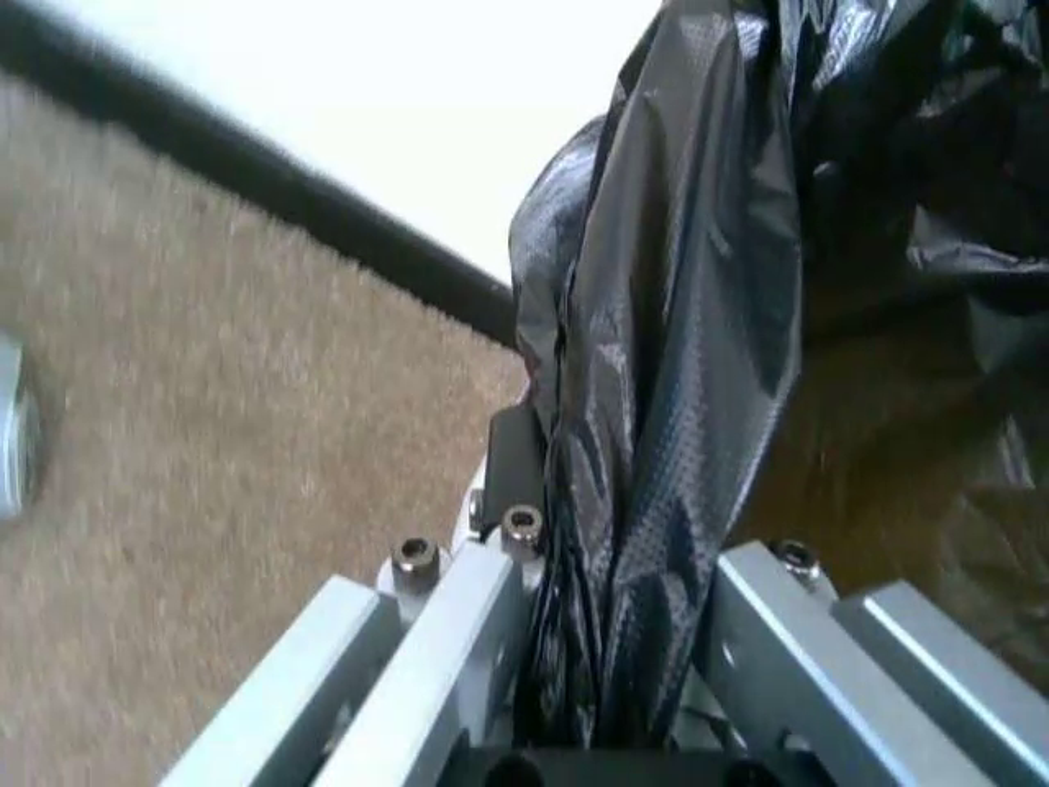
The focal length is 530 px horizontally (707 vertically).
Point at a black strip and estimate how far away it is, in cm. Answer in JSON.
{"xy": [89, 81], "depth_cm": 33.9}
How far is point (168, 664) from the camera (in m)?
0.297
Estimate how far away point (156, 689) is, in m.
0.291
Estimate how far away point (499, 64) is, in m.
0.327
